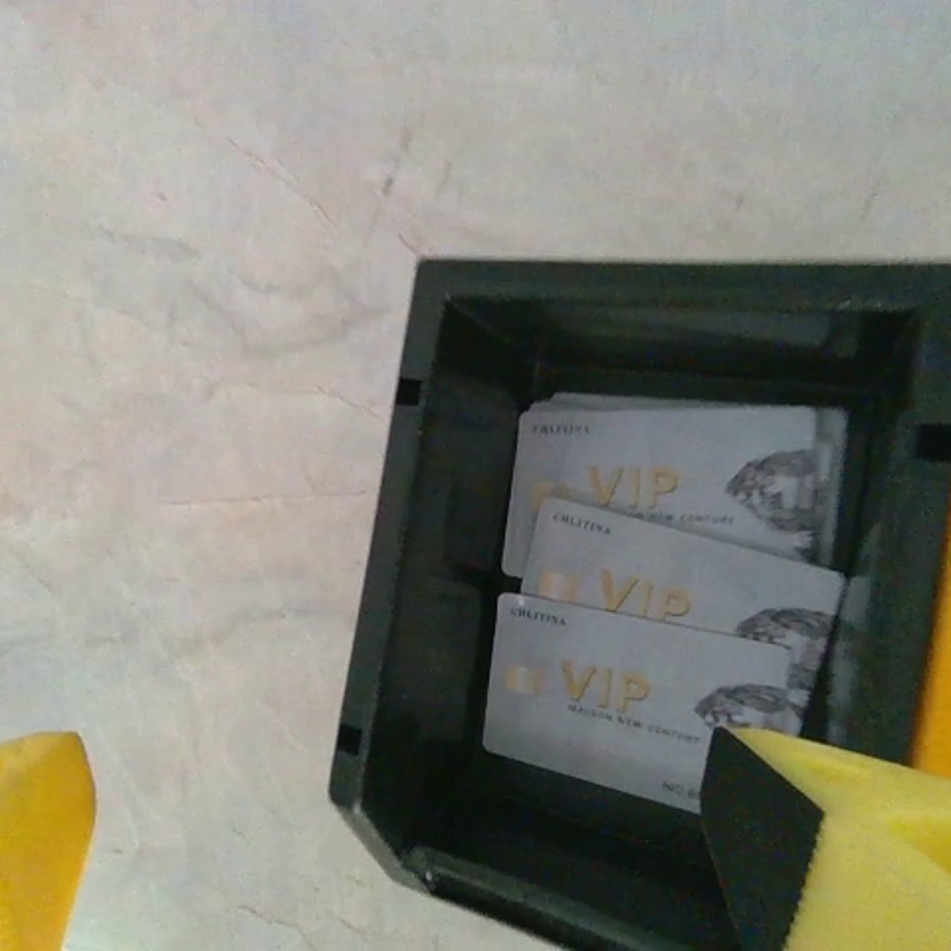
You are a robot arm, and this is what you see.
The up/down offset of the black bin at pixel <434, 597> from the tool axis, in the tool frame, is 5.2 cm down.
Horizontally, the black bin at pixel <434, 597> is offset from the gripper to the right.
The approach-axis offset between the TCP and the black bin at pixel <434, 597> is 11.1 cm.
